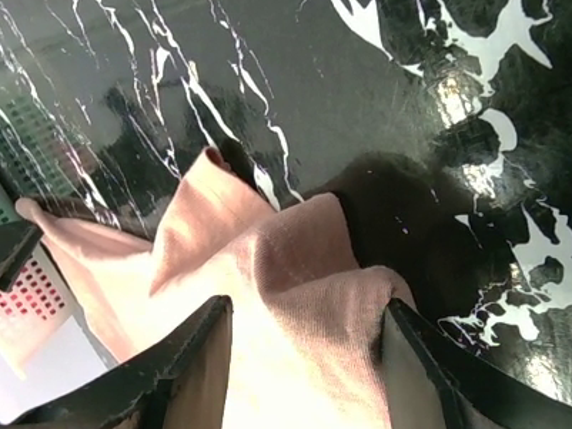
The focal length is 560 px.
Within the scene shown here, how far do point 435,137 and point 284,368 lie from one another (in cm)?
9.1

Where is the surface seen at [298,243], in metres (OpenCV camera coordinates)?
(0.004, 0.009, 0.169)

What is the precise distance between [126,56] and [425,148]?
0.152m

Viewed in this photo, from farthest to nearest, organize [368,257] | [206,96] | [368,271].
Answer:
[206,96]
[368,257]
[368,271]

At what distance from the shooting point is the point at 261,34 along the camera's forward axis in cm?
16.0

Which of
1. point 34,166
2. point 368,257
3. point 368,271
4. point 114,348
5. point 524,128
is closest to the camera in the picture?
point 524,128

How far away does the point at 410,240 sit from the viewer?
0.156m

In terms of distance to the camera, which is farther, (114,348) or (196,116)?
(114,348)

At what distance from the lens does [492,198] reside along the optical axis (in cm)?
12.5

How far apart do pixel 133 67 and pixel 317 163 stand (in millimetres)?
107

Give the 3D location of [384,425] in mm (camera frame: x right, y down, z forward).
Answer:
(29, 62, 160)

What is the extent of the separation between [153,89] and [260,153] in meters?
0.066

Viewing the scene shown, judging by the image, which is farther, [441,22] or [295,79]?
[295,79]

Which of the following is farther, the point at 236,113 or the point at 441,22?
the point at 236,113

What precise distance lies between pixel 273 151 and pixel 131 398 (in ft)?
0.388

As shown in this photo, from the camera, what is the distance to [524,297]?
5.24 inches

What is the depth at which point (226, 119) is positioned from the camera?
0.654ft

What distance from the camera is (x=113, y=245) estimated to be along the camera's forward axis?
40.0 centimetres

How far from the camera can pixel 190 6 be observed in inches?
7.09

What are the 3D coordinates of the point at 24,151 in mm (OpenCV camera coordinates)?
(-226, -54, 494)

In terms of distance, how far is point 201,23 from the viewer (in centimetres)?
18.0

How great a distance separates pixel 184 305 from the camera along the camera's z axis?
0.215 m

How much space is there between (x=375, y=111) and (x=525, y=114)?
4.1cm
